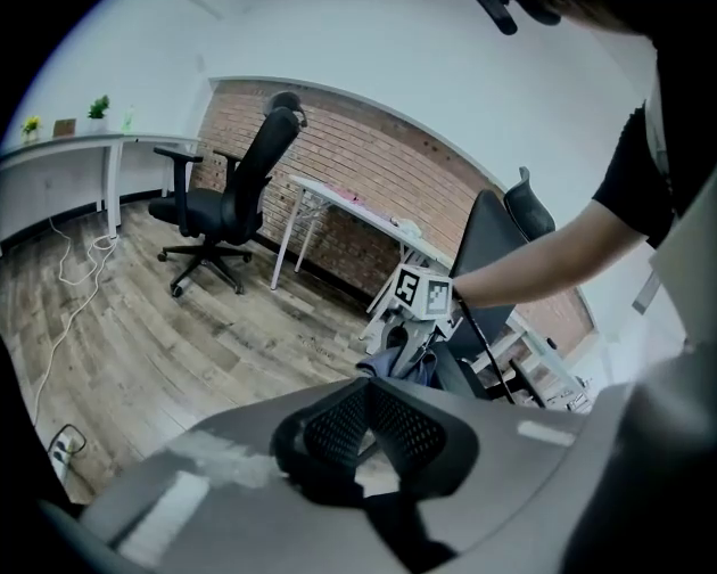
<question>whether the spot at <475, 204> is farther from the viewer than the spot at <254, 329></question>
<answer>No.</answer>
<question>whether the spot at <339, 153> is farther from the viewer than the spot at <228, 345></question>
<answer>Yes.</answer>
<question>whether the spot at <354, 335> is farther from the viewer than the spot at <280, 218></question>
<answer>No.</answer>
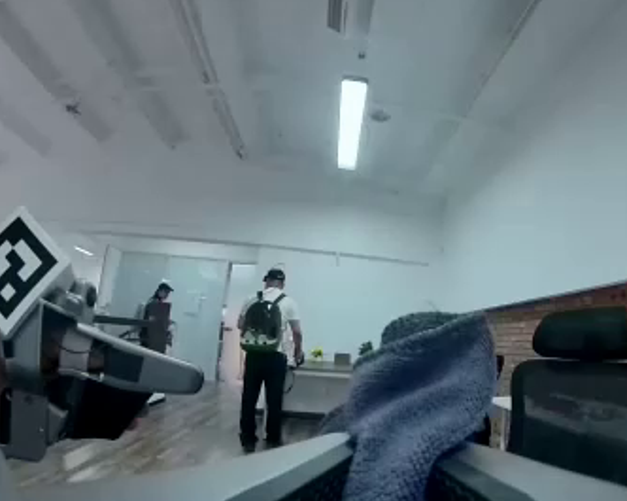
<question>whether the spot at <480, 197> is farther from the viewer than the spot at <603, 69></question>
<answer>Yes.</answer>
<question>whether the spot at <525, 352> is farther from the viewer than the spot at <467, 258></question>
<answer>No.</answer>
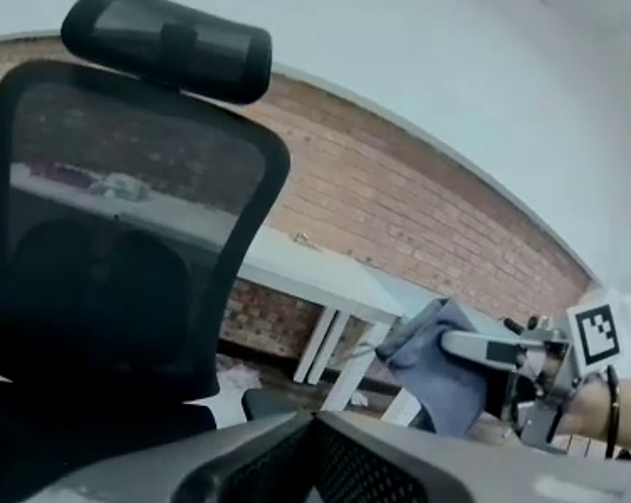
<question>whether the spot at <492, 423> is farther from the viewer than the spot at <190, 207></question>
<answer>Yes.</answer>
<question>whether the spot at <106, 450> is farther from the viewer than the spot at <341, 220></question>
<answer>No.</answer>
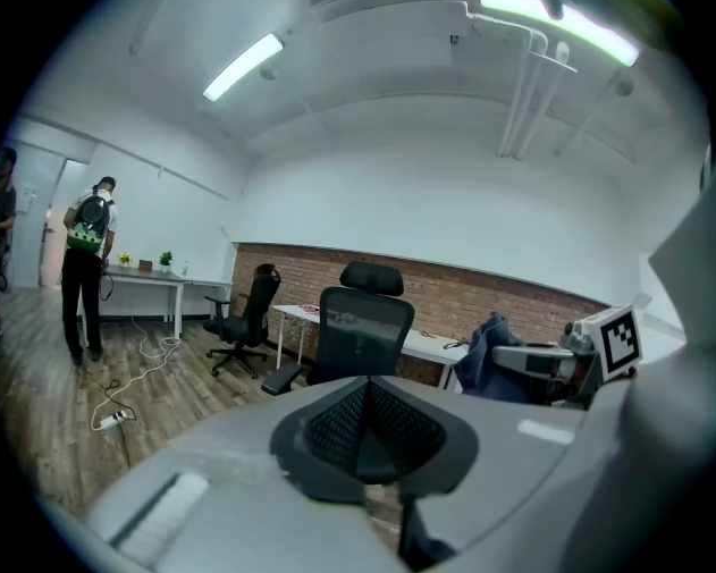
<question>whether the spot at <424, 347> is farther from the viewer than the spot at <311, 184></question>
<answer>No.</answer>
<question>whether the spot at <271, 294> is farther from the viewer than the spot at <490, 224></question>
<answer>Yes.</answer>
